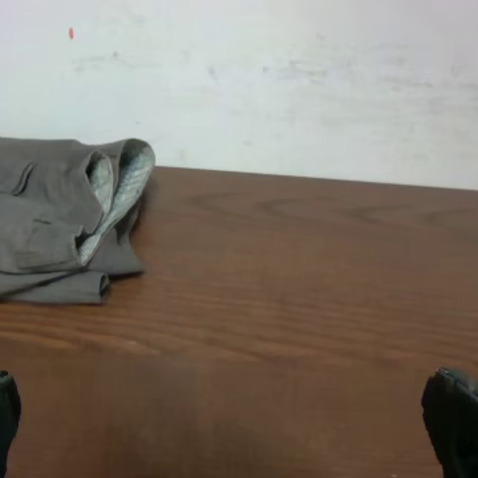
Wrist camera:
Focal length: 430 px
gap between jaw tips and the cloth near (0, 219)? Reply in plain English.
My estimate: 33 centimetres.
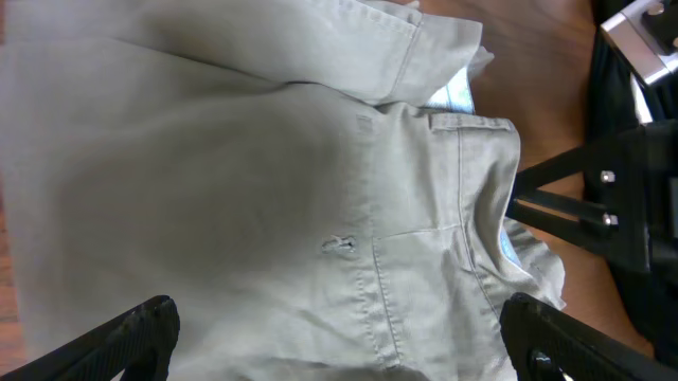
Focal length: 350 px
gap between jaw tips and the black garment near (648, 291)? Reply in plain English.
My estimate: 39 centimetres.
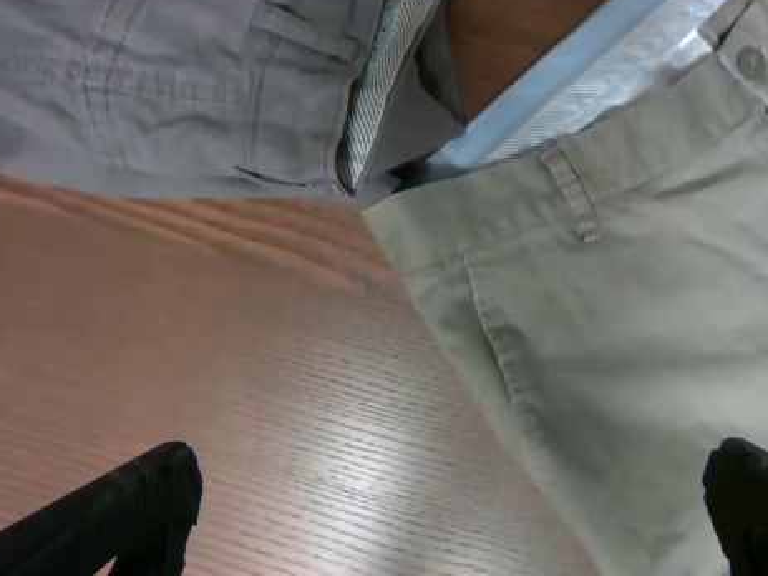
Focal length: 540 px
gap between jaw tips and the khaki waistband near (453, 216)? Reply in plain English.
My estimate: 20 centimetres.
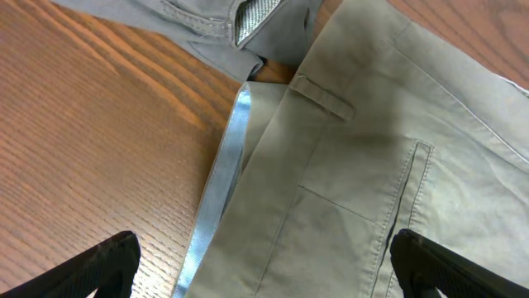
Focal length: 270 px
gap between jaw tips and the cloth near (392, 150)? Reply in plain English.
My estimate: 15 centimetres.
